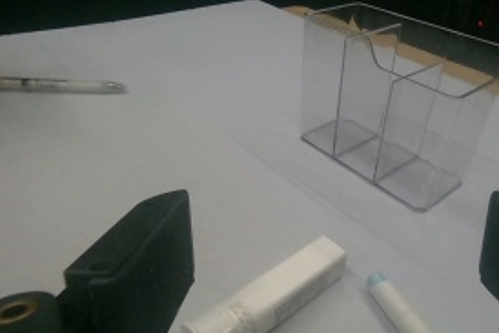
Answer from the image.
Which is bigger in real life, the organizer at 403,100 or the white tube? the organizer
Compared to the organizer at 403,100, which way vertically is the white tube in the image, down or up? down
Should the organizer at 403,100 be slid right or left to be centred horizontally, assuming the camera doesn't move? left
Which horizontal direction in the frame leads the white tube to the organizer at 403,100? right
